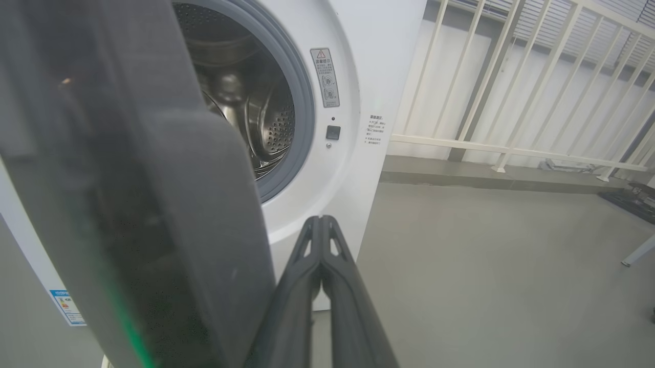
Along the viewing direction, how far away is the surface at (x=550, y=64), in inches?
Roughly 48.5in.
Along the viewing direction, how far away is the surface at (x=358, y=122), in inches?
Roughly 15.4in.
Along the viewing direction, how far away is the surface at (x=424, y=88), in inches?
Roughly 50.8in.
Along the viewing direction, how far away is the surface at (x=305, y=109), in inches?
Roughly 14.9in.
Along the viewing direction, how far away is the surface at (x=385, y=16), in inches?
Roughly 13.0in.
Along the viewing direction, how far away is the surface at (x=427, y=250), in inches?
Roughly 35.2in.
